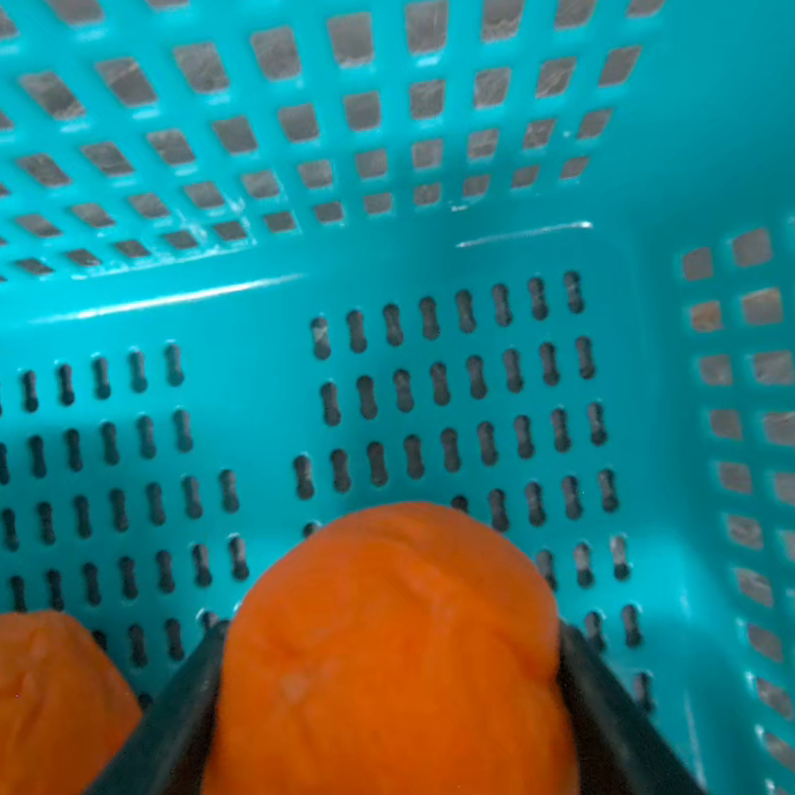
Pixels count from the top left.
Query: How far do I shift left or right to line up with the orange at [341, 694]? Don't use digits.
Result: Nine millimetres to the left
